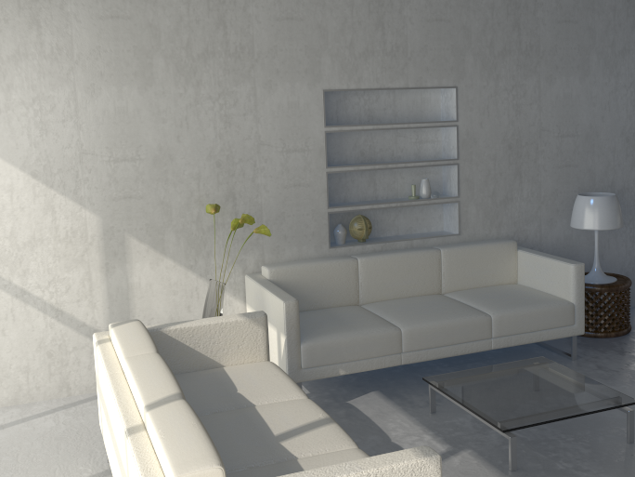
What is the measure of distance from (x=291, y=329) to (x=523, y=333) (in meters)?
1.41

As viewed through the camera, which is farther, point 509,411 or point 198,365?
point 198,365

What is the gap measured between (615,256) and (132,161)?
11.5 feet

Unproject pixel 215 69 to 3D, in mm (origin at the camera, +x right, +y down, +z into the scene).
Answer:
(-587, -980, 4792)

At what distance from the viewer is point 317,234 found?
202 inches

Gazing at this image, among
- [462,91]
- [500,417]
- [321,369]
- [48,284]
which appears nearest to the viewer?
[500,417]

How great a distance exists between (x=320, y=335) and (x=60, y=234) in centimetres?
154

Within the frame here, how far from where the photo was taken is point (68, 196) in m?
4.63

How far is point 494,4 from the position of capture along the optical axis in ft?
17.5

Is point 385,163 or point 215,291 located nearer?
point 215,291

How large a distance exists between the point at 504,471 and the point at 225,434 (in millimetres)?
1239

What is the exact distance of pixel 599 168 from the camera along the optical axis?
5777mm

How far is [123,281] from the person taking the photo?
479 centimetres

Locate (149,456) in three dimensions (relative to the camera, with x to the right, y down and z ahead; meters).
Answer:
(-0.48, 0.63, 2.45)

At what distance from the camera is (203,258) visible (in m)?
4.92

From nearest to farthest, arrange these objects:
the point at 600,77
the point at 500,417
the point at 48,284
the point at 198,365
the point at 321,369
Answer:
the point at 500,417, the point at 198,365, the point at 321,369, the point at 48,284, the point at 600,77

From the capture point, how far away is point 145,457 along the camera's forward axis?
2.44m

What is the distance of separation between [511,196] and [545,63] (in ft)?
3.09

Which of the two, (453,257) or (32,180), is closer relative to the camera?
(32,180)

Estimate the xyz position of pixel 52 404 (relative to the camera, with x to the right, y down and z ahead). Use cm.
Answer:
(-145, 91, 468)

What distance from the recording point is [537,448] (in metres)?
3.73

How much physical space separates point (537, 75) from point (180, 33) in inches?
95.3

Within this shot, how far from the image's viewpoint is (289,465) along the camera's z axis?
2.83 m
